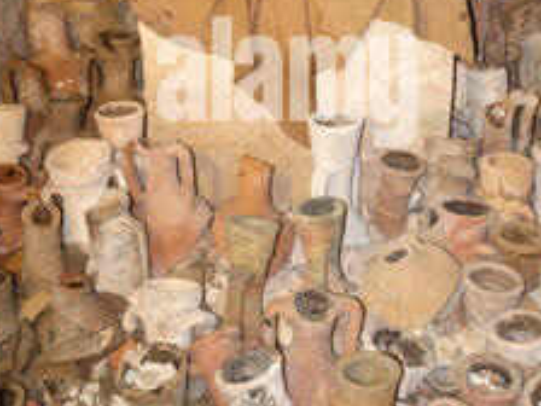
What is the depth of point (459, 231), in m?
2.637
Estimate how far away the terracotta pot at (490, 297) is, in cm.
245.3
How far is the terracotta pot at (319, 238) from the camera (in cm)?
251.2
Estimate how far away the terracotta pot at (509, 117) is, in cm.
308.4
